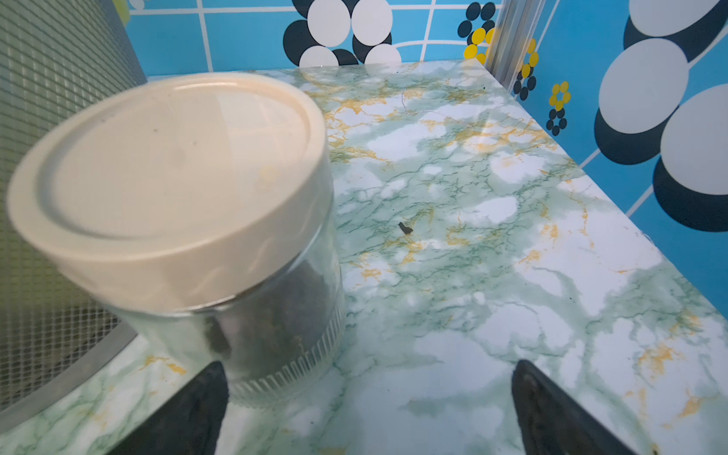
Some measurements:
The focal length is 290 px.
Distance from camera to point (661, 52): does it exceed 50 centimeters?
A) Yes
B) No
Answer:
B
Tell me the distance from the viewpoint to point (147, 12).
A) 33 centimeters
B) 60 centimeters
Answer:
A
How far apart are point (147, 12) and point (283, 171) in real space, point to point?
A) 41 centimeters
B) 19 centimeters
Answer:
A
